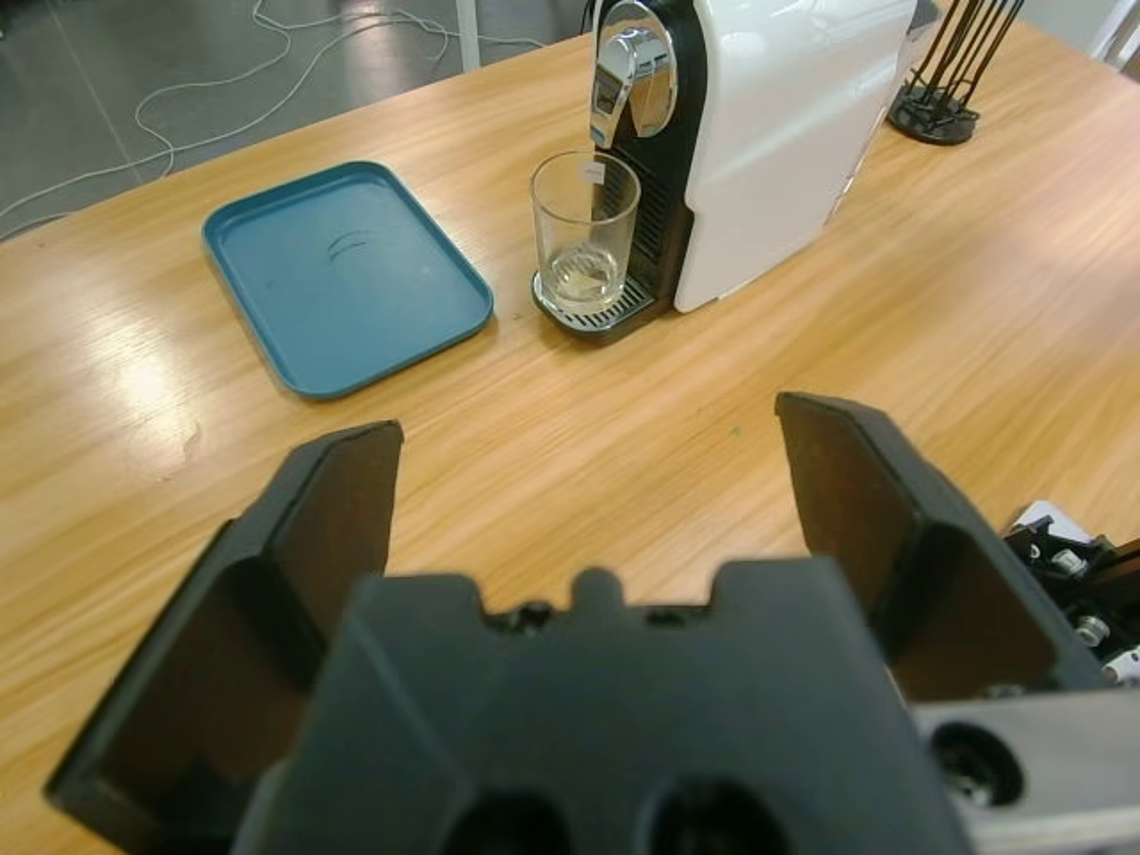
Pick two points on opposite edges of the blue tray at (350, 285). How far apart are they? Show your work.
Physical size ≈ 17.2 cm
Opposite edges: (248, 320), (437, 225)
Size in pixels = √((437 - 248)² + (320 - 225)²) = 212 px
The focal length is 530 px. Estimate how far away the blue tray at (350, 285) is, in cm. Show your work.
Distance = focal length × physical size / size in pixels = 530 × 17.2 / 212 = 43.0 cm
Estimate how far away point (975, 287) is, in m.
0.47
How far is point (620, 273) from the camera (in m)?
0.39
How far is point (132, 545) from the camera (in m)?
0.33
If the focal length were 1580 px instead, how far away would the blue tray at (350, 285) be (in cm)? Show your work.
Distance = focal length × physical size / size in pixels = 1580 × 17.2 / 212 = 128.2 cm
